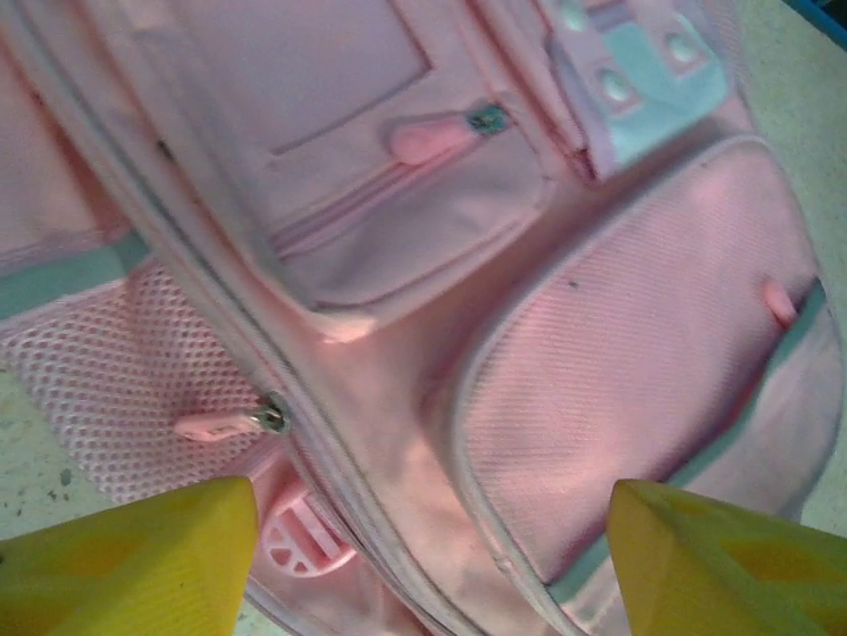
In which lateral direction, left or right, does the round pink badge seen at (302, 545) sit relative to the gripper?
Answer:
left
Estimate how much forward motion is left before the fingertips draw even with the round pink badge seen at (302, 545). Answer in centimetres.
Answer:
5.5cm
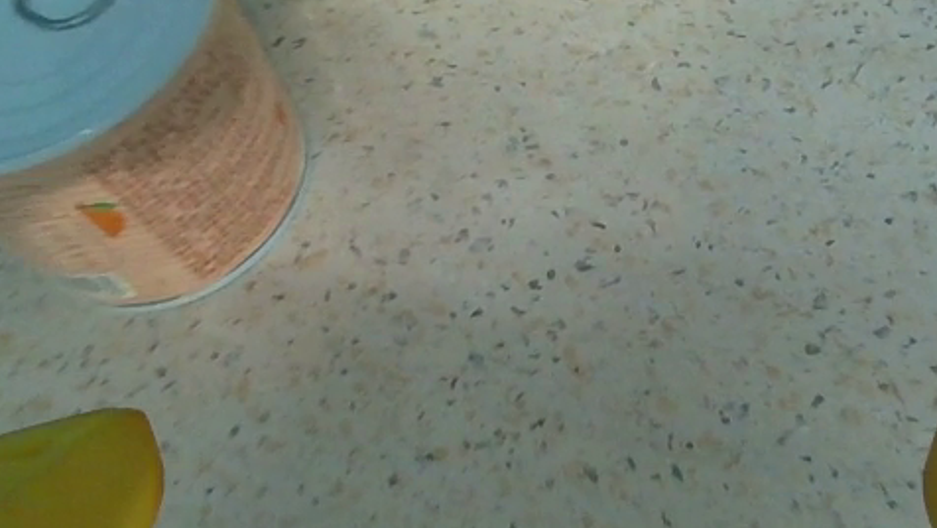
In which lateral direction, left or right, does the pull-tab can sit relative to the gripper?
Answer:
left
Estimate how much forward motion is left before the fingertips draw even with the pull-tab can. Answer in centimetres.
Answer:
6.2cm
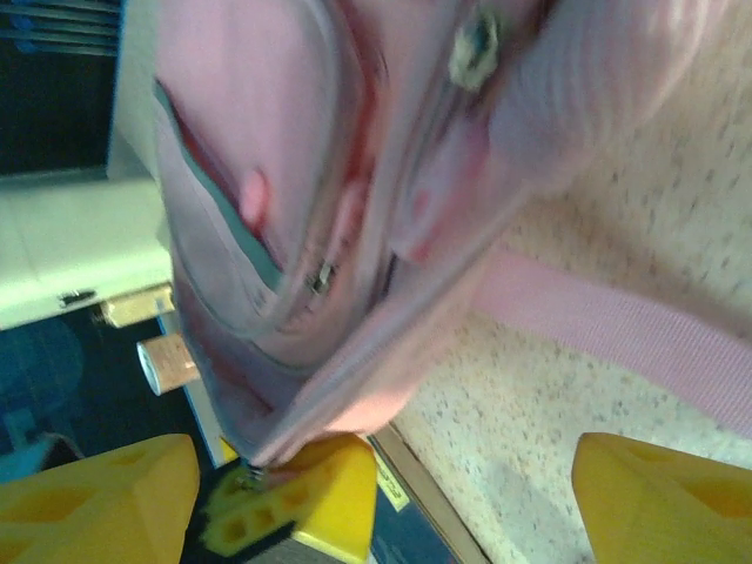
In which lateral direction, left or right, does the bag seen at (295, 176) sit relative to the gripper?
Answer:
left
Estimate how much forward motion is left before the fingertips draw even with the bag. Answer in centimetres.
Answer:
9.7cm
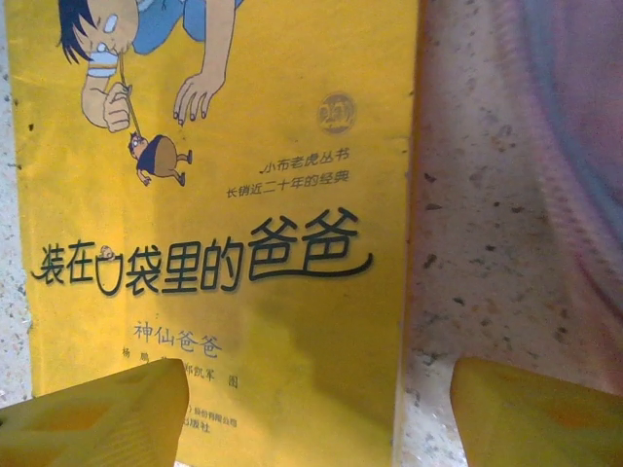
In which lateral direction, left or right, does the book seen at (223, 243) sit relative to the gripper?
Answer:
left
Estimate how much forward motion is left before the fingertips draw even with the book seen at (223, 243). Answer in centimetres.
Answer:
2.7cm
